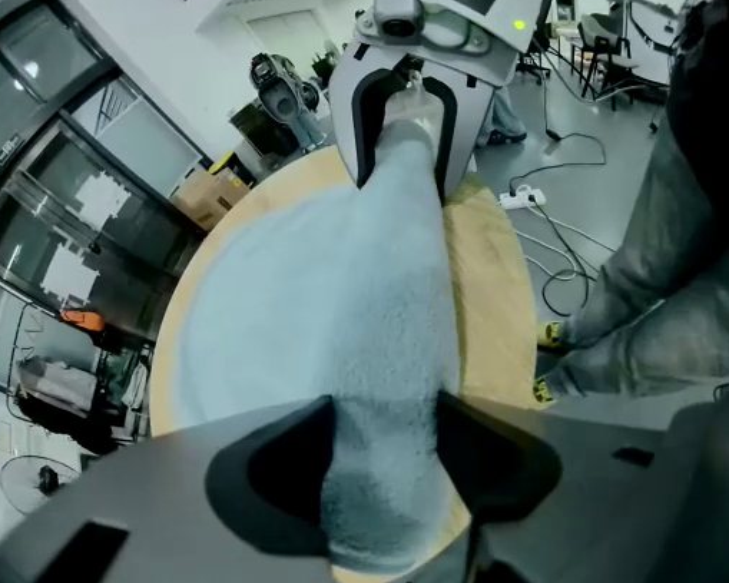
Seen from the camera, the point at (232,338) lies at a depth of 23 cm.
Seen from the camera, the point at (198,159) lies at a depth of 236 cm.
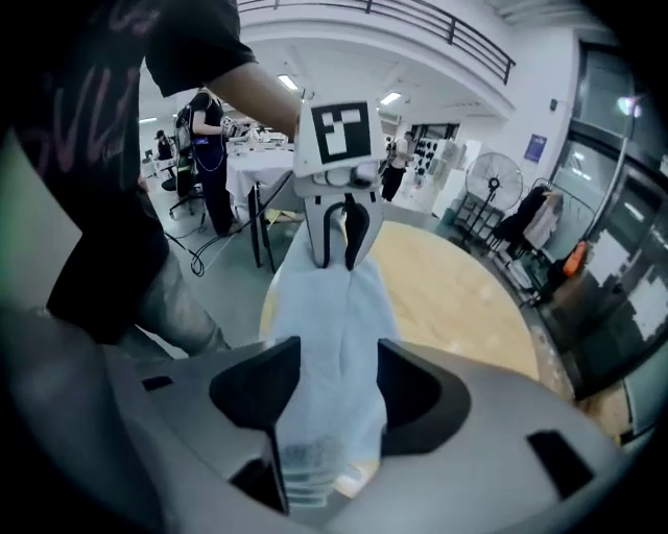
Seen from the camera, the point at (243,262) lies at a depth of 123 cm.
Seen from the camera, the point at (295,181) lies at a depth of 16 cm.
